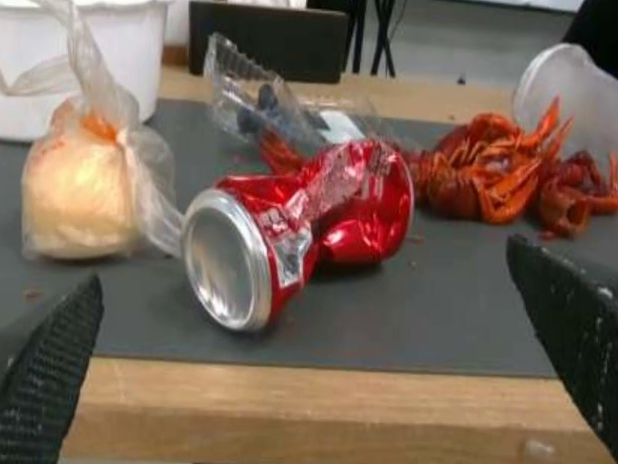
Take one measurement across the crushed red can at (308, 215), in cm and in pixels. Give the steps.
Physical span ≈ 13.3 cm
Edges: (189, 282), (403, 163)
Span in the image = √((403 - 189)² + (282 - 163)²) = 245 px
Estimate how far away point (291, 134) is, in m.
0.409
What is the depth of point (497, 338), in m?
0.255
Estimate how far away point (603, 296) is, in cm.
8.6
